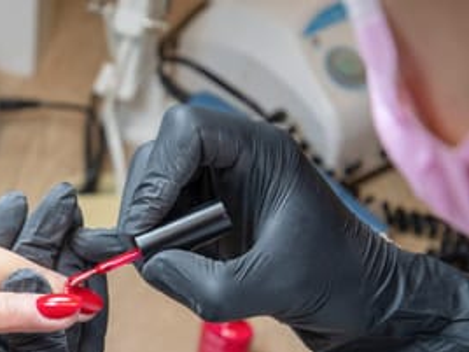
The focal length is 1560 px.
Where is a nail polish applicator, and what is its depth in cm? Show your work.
Position in the image: (165, 239)
Opposite edges: (65, 282), (226, 214)
Span in the image = √((226 - 65)² + (282 - 214)²) = 175 px
Real span ≈ 6.0 cm
Distance = focal length · real span / span in the image = 1560 · 6.0 / 175 = 53.5 cm
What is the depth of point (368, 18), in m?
0.539
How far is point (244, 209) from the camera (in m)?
0.558
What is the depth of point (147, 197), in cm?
53.6
